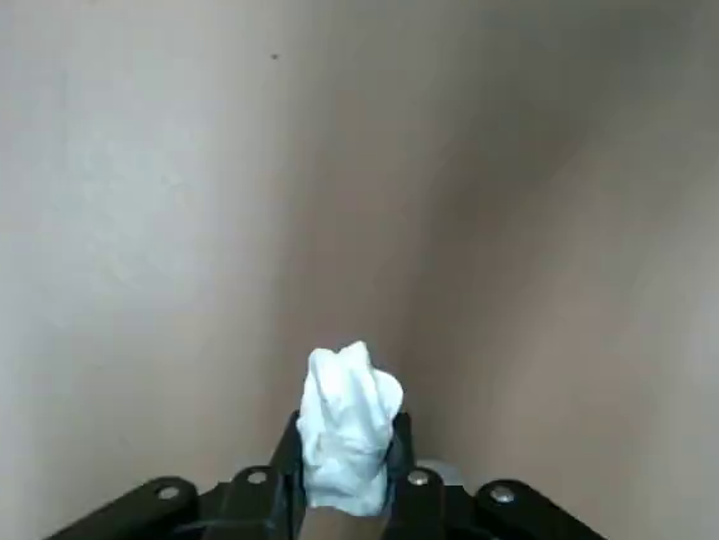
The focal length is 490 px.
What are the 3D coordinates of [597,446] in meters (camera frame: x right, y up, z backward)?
(0.182, -0.135, -0.365)

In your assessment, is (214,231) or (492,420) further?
(492,420)

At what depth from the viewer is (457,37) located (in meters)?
0.274

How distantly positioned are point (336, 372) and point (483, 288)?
196 mm

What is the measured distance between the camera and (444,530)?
0.268 feet

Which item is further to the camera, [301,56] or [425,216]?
[425,216]

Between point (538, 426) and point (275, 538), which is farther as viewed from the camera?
point (538, 426)

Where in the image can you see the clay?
[349,431]

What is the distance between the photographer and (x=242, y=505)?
0.099 metres

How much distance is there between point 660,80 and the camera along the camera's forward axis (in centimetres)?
28.7

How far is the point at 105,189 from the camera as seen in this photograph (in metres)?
0.291

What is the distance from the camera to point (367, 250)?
12.10 inches

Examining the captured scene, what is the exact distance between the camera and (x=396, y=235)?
1.001ft

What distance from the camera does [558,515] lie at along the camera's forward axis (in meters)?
0.094

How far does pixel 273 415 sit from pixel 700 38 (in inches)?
13.98

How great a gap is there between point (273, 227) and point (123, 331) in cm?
11.8

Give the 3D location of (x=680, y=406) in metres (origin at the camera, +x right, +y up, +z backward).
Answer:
(0.244, -0.104, -0.360)

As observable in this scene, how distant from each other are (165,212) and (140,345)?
0.293ft
